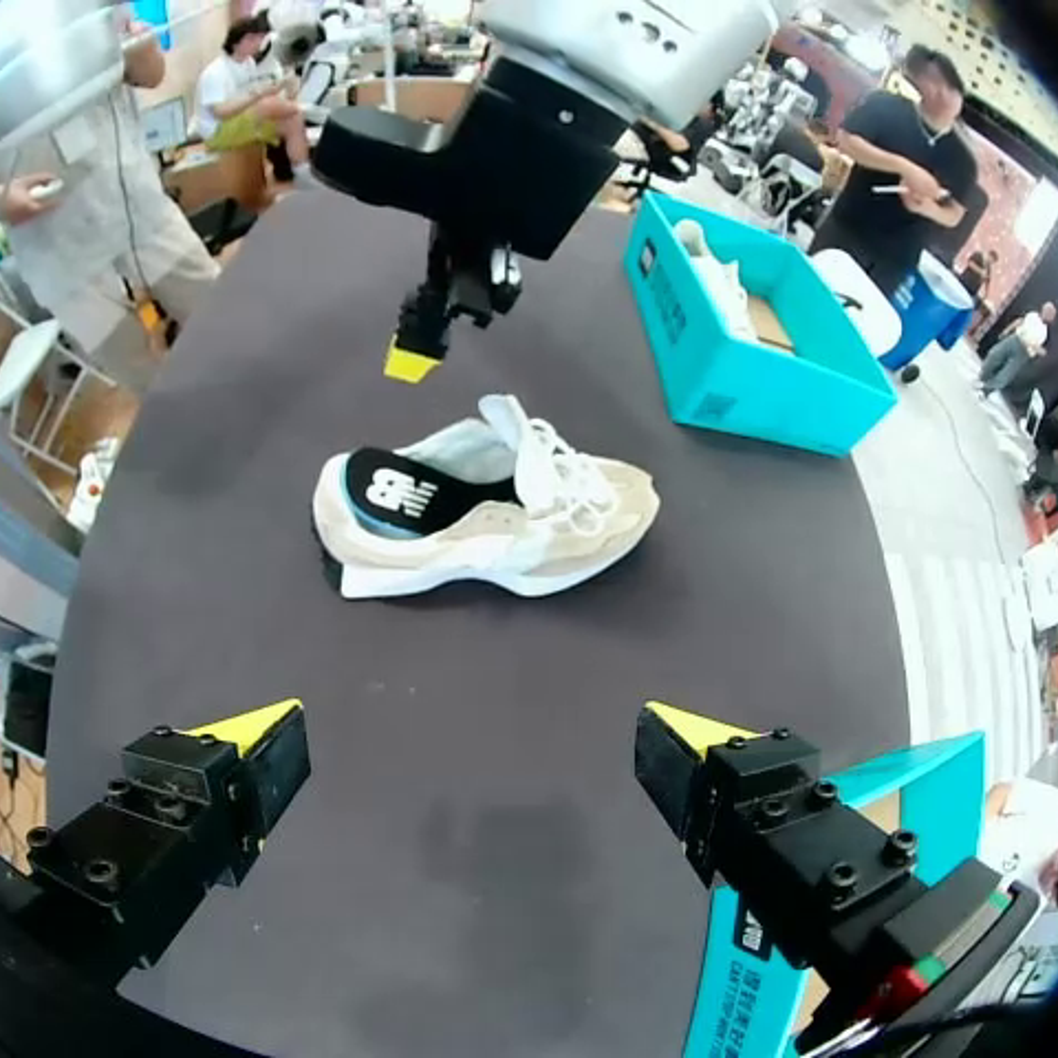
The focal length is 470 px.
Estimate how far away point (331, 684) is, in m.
0.349
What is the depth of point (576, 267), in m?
0.614
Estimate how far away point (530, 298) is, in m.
0.564
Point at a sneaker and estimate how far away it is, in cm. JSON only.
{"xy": [488, 516], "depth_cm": 30.0}
